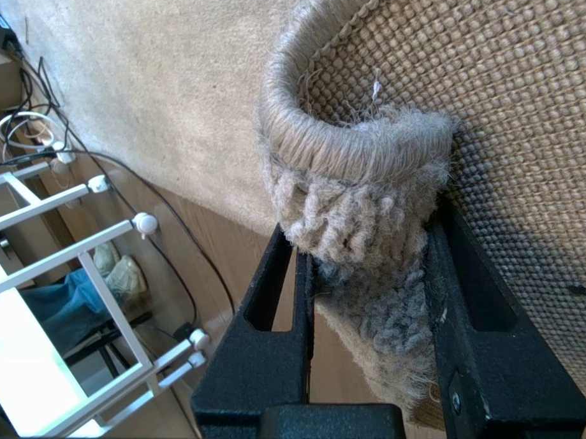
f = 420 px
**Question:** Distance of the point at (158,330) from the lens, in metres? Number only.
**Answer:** 1.570

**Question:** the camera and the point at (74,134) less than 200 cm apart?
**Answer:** Yes.

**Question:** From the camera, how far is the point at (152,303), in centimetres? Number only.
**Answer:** 148.2

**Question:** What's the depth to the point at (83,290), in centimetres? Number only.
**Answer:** 154.3

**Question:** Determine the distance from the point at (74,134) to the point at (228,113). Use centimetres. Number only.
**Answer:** 80.5

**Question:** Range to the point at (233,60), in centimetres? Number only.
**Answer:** 43.3

